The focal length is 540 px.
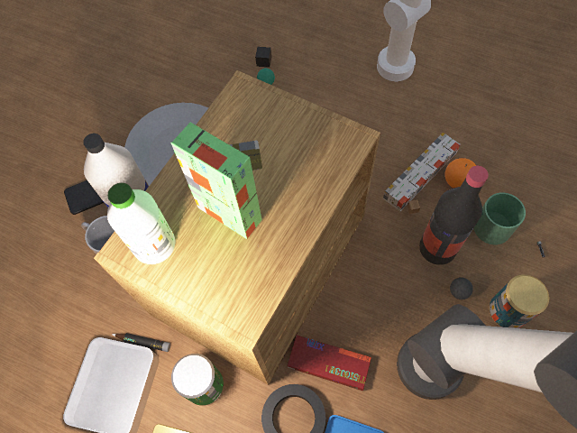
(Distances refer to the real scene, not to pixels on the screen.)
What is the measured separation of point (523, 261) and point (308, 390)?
1.655ft

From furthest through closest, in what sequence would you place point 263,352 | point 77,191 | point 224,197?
point 77,191 > point 263,352 > point 224,197

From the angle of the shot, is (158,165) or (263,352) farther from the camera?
(158,165)

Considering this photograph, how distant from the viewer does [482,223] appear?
1.082 metres

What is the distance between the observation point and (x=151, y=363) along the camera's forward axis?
99.7 centimetres

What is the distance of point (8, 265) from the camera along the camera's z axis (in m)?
1.138

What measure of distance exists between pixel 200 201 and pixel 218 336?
0.201m

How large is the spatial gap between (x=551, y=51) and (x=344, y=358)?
91.0cm

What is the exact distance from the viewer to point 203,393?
0.908 m

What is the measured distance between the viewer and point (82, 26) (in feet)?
4.670

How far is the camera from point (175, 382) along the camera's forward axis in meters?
0.915

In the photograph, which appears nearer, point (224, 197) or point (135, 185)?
point (224, 197)

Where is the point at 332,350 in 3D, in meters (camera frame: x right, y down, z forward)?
(0.081, 0.250, 1.015)

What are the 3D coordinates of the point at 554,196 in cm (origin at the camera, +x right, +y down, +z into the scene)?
(56.7, -4.3, 115.9)

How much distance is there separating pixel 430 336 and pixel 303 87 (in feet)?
2.336

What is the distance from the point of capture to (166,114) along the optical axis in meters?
1.273

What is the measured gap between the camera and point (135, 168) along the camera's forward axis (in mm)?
975

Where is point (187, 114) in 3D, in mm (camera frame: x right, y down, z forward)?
(-237, -240, 1273)

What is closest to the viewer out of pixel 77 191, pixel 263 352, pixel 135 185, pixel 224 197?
pixel 224 197

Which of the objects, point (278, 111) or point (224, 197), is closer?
point (224, 197)

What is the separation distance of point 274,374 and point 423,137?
618 millimetres

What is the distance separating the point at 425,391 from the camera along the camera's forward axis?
0.965m

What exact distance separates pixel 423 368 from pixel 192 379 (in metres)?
0.381
